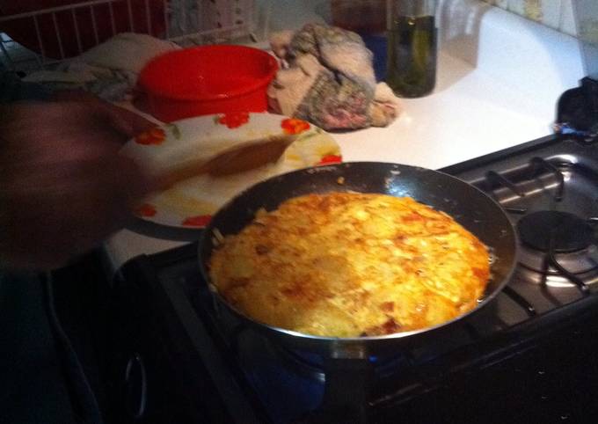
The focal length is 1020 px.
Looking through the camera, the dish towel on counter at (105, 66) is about 128.0 centimetres away.
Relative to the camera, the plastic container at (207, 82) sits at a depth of 127.5 centimetres.
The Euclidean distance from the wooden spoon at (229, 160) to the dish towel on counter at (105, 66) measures 31.5 centimetres.
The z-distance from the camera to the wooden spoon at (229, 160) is 105.0 centimetres.
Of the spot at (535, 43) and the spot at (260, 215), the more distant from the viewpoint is the spot at (535, 43).
